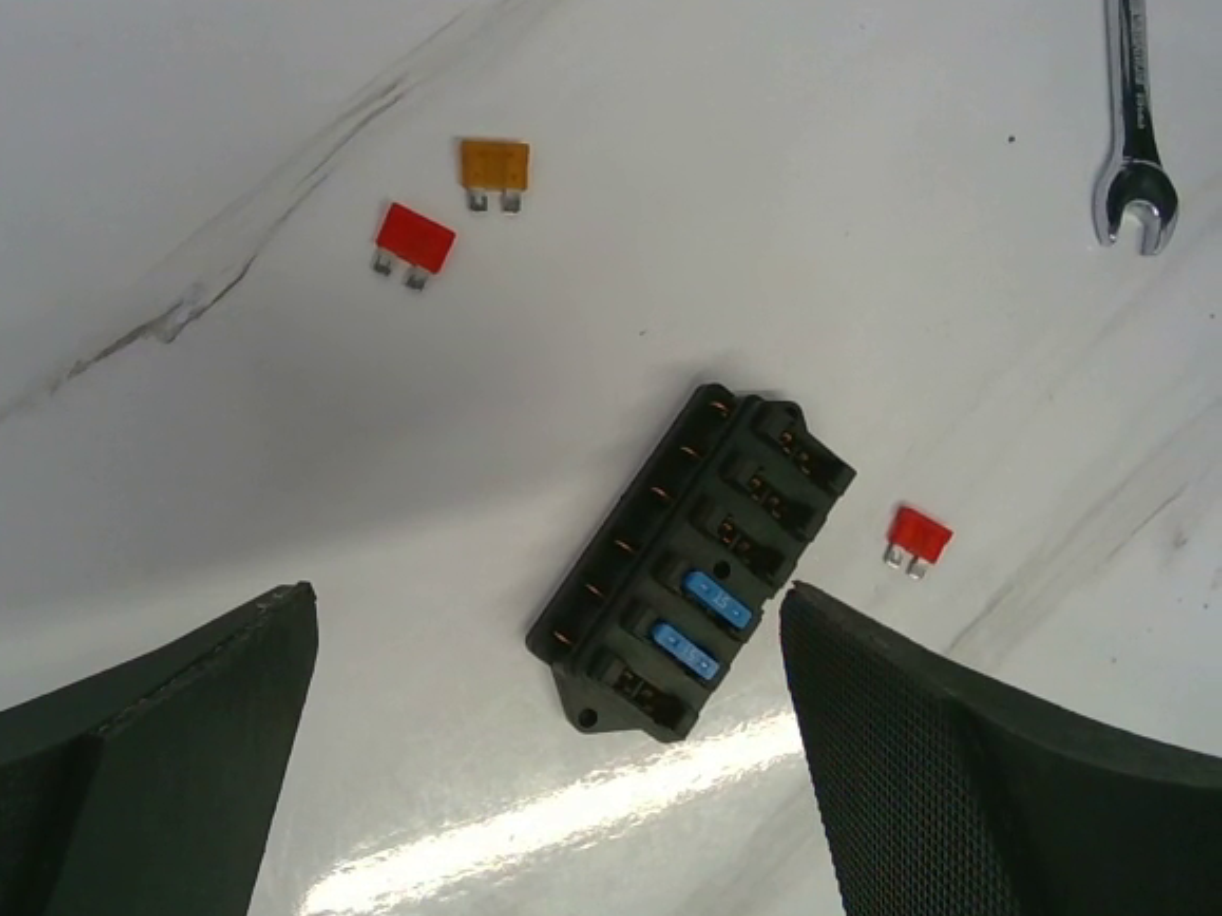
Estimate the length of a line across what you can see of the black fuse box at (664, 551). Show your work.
True size ~ 5.0 cm
Edges: (610, 513), (761, 618)
Apparent size = sqrt((761 - 610)**2 + (618 - 513)**2) = 184 px
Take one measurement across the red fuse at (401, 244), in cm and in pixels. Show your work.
True size ~ 1.8 cm
Edges: (379, 233), (441, 264)
Apparent size = sqrt((441 - 379)**2 + (264 - 233)**2) = 69 px
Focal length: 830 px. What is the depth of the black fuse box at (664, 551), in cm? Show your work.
Depth = focal length * true size / apparent size = 830 * 5.0 / 184 = 22.6 cm
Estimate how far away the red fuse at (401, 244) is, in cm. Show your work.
Depth = focal length * true size / apparent size = 830 * 1.8 / 69 = 21.7 cm
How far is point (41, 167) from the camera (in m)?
0.20
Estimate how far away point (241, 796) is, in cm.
11.2
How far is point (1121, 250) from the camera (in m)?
0.28
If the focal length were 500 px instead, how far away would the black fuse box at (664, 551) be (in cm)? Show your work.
Depth = focal length * true size / apparent size = 500 * 5.0 / 184 = 13.6 cm
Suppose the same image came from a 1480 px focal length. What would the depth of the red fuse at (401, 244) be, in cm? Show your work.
Depth = focal length * true size / apparent size = 1480 * 1.8 / 69 = 38.6 cm
